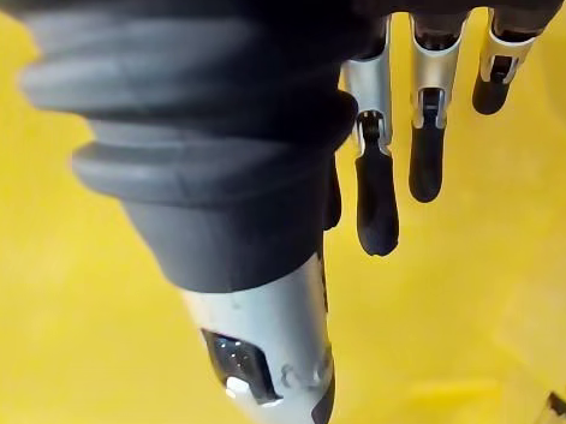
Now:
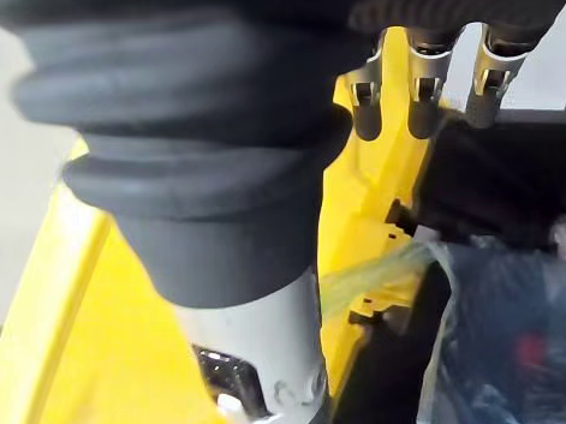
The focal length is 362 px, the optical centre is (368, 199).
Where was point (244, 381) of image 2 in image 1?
on the gripper
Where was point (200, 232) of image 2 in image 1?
on the gripper
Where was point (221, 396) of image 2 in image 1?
on the gripper
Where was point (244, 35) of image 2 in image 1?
on the gripper
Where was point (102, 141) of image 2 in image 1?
on the gripper
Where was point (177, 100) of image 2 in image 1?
on the gripper
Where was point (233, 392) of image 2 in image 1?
on the gripper
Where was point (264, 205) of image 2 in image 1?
on the gripper
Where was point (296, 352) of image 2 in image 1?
on the gripper
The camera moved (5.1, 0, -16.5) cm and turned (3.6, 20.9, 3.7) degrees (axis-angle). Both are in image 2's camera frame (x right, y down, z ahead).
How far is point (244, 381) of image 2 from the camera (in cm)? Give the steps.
Same point in image 1: it moves with the camera, so can't triangulate
Depth ≈ 6.0 cm
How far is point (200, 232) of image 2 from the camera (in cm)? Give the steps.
Same point in image 1: it moves with the camera, so can't triangulate
Depth ≈ 4.9 cm
